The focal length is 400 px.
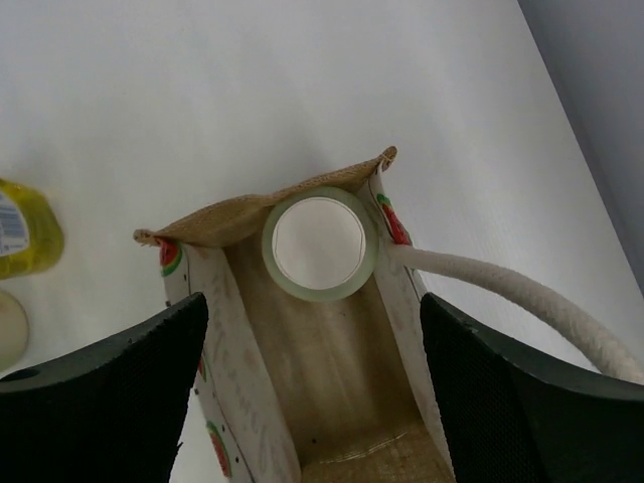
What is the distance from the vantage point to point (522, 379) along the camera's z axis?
0.246 ft

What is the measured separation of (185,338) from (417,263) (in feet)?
0.343

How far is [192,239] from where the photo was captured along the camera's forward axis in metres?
0.223

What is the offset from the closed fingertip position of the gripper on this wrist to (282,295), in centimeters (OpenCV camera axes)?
(-3.1, 2.4, 20.0)

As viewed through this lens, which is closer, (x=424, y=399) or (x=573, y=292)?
(x=424, y=399)

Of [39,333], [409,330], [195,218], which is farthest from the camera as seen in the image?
[39,333]

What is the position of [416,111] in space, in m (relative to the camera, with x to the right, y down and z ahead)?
(0.086, -0.122, 0.360)

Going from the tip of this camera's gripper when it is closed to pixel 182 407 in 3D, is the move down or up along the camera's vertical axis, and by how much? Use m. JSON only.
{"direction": "down", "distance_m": 0.031}

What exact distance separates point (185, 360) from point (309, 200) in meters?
0.100

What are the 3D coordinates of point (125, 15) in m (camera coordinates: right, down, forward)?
(-0.179, -0.209, 0.355)

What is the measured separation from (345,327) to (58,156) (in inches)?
11.78

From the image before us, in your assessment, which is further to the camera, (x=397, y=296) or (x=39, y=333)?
(x=39, y=333)

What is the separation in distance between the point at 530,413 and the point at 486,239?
0.309 meters

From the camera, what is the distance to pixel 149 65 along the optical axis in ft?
1.162

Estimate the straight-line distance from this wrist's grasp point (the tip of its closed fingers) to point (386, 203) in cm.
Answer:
7.5

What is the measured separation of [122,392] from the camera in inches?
3.35

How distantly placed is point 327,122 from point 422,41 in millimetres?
117

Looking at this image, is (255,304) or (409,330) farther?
(255,304)

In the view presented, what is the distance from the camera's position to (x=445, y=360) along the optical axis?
0.395ft

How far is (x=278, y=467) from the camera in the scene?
26.4 centimetres

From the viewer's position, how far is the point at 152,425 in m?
0.100

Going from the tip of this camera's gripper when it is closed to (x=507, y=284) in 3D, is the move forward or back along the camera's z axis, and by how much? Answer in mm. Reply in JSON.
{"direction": "back", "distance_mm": 22}

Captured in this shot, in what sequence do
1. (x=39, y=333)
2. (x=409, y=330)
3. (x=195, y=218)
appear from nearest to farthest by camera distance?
(x=195, y=218) → (x=409, y=330) → (x=39, y=333)

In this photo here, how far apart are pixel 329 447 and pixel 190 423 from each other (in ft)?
0.407

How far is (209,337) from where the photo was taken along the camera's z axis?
24.2cm

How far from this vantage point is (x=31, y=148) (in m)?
0.350

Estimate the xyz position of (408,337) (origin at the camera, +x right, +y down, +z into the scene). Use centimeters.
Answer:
(6.5, 7.0, 29.6)
